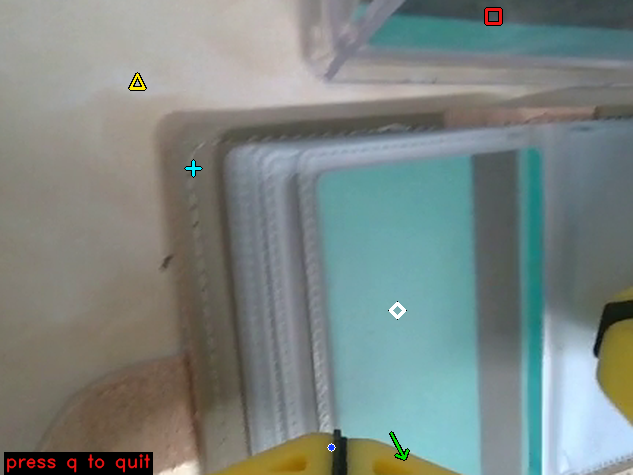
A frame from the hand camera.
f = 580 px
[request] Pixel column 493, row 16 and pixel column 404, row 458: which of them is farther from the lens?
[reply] Pixel column 493, row 16.
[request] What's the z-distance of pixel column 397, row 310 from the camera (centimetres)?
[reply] 11.3 centimeters.
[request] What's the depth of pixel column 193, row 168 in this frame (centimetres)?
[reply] 10.4 centimeters.
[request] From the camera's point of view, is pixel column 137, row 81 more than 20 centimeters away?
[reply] No.
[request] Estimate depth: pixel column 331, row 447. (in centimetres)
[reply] 8.4 centimeters.
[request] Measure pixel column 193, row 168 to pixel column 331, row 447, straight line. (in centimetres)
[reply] 5.4 centimeters.
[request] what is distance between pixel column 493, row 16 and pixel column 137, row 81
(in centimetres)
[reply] 6.9 centimeters.
